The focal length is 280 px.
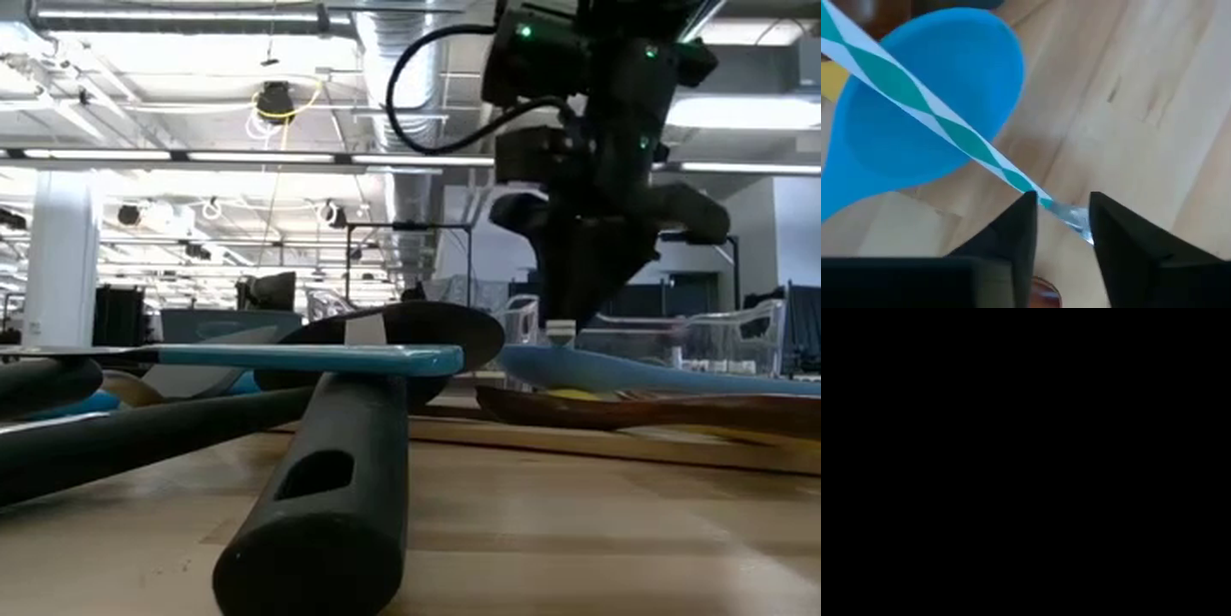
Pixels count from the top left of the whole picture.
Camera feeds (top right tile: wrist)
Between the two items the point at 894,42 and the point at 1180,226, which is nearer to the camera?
the point at 894,42

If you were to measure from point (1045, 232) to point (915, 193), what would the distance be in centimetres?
8.0

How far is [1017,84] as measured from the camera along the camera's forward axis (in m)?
0.118

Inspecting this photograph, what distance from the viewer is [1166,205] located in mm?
183

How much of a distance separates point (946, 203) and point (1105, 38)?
13.4 centimetres

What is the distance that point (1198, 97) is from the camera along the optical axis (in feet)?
0.581

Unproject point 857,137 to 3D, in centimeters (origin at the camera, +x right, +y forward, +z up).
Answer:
(-6.1, 10.3, 0.6)

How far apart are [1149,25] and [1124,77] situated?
35mm

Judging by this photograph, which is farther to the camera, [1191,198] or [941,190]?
[1191,198]

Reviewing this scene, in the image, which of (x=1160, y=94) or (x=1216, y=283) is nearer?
(x=1216, y=283)

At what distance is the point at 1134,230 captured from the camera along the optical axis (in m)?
0.069

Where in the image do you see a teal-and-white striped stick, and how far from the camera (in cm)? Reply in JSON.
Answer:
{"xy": [928, 112], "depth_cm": 9.7}

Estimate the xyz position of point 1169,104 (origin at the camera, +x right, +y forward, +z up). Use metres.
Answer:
(0.093, 0.174, 0.032)

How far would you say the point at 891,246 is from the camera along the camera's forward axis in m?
0.157

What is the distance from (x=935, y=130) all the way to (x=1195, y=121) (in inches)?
6.52

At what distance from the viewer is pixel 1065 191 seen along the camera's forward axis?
170 mm

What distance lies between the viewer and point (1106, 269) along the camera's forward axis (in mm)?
82

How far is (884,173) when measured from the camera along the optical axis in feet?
0.363
